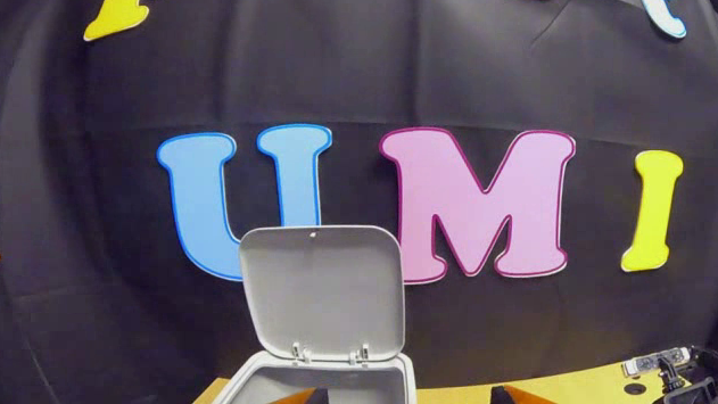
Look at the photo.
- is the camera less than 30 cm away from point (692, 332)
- no
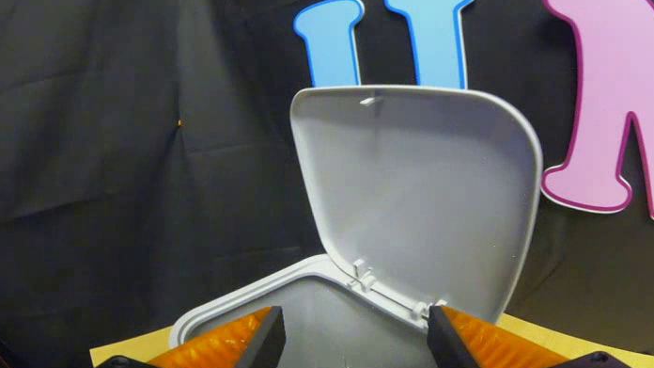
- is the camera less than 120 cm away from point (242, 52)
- yes
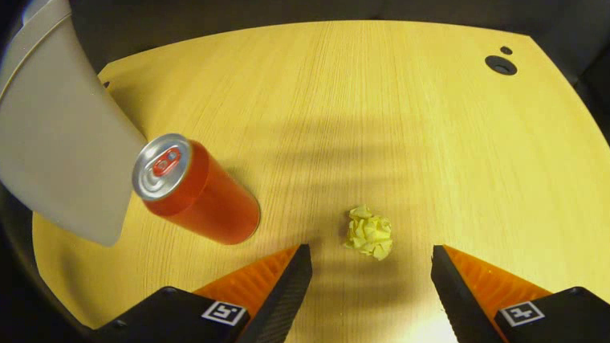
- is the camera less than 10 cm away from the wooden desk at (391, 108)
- no
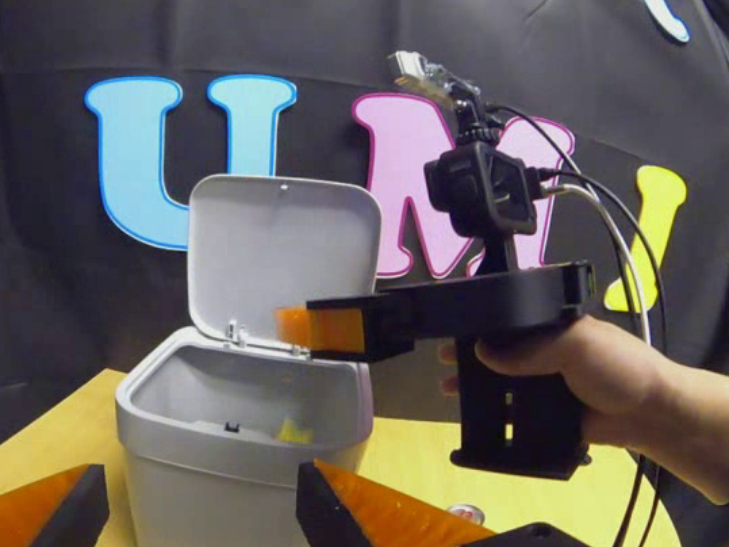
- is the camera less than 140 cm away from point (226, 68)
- yes
